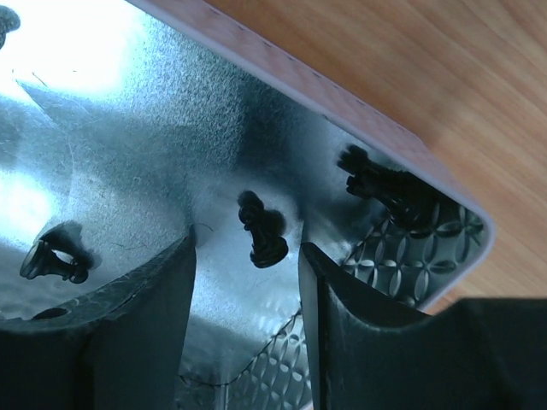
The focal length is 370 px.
1. For this image, determine the depth of point column 414, row 213. I need it in centimeters. Roughly is fine.
12 cm
2. If I'm looking through this camera, how far away is point column 285, row 43, in centimeters? Roughly is fine.
11 cm
3. Please report the distance between the lens and point column 309, row 247. I need it in centimeters. Roughly is fine.
13 cm
